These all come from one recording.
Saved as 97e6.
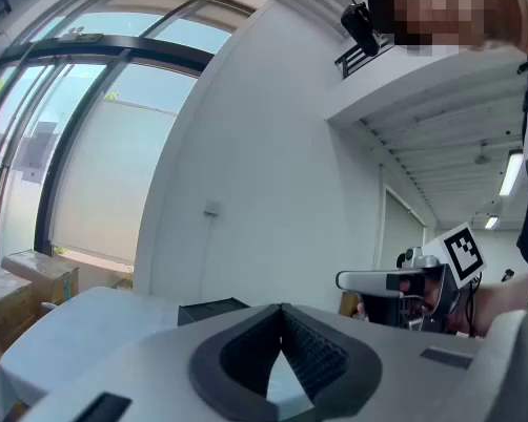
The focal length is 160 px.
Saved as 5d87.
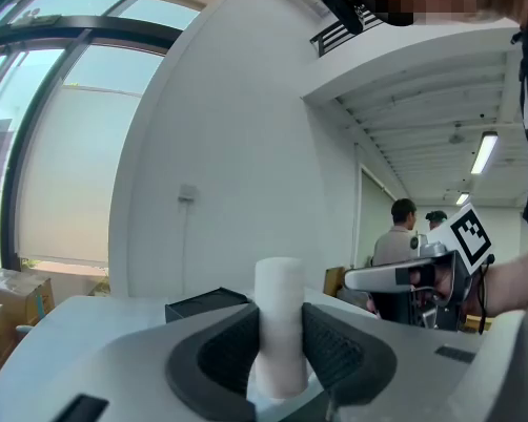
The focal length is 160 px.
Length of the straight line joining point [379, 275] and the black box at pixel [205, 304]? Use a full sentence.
Point [379, 275] and the black box at pixel [205, 304] are 1.8 ft apart.
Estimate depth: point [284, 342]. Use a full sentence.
Seen from the camera, point [284, 342] lies at a depth of 0.3 ft.
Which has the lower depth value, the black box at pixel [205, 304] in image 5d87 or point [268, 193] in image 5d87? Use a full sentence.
In the depth comparison of the black box at pixel [205, 304] in image 5d87 and point [268, 193] in image 5d87, the closer one is the black box at pixel [205, 304] in image 5d87.
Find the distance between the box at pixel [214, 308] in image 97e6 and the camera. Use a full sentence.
The camera sees the box at pixel [214, 308] in image 97e6 at a depth of 1.7 ft.
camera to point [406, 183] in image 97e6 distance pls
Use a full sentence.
Seen from the camera, point [406, 183] in image 97e6 lies at a depth of 6.9 ft.
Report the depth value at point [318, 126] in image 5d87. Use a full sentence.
In camera coordinates, point [318, 126] in image 5d87 has a depth of 5.0 ft.
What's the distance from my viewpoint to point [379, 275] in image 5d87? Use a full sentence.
Relative to the camera, point [379, 275] in image 5d87 sits at a depth of 0.5 ft.
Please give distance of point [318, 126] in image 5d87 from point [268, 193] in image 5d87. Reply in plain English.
Straight-line distance, point [318, 126] in image 5d87 to point [268, 193] in image 5d87: 3.4 ft.
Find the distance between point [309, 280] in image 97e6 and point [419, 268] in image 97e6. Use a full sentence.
The Euclidean distance from point [309, 280] in image 97e6 to point [419, 268] in image 97e6 measures 3.9 ft.
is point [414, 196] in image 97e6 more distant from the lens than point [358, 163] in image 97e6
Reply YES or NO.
YES
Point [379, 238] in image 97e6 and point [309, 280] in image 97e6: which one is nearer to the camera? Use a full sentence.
When point [379, 238] in image 97e6 and point [309, 280] in image 97e6 are compared by distance to the camera, the closer is point [309, 280] in image 97e6.
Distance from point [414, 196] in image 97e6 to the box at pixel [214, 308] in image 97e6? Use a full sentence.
Point [414, 196] in image 97e6 lies at a distance from the box at pixel [214, 308] in image 97e6 of about 11.9 ft.
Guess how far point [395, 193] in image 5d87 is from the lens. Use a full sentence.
From where the picture was taken, point [395, 193] in image 5d87 is about 11.4 ft away.
